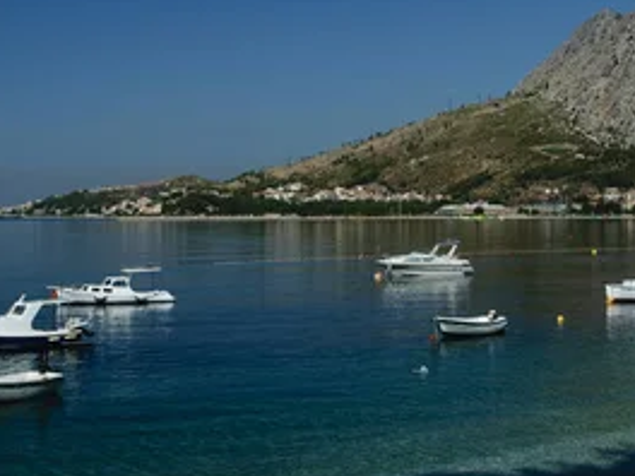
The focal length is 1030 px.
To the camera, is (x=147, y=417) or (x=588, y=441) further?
(x=147, y=417)

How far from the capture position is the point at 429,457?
3130 cm

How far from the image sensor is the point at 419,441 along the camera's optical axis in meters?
33.7

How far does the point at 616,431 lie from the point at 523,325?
102 ft

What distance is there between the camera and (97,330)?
67.2 meters

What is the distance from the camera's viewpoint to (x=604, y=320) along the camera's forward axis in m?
66.8

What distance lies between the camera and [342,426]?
36.2 metres

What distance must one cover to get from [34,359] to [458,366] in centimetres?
2180

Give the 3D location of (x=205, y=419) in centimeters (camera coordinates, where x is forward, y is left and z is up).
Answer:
(3806, 405, -657)

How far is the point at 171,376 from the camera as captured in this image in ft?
159

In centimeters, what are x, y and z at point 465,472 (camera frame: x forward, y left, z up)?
(2935, -417, -657)

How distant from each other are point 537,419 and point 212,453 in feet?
38.8

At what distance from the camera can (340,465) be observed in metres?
30.7

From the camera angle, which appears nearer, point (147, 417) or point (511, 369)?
point (147, 417)

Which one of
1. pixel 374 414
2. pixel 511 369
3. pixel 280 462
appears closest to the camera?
pixel 280 462

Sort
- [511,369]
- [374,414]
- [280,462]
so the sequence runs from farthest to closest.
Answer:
1. [511,369]
2. [374,414]
3. [280,462]

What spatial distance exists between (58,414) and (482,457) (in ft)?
56.1

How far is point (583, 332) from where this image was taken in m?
61.3

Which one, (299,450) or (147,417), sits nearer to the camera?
(299,450)

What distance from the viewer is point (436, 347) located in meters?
56.2

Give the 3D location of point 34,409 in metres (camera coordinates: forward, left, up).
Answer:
(40.58, 10.90, -6.61)

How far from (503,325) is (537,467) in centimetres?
3084

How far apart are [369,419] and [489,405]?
213 inches
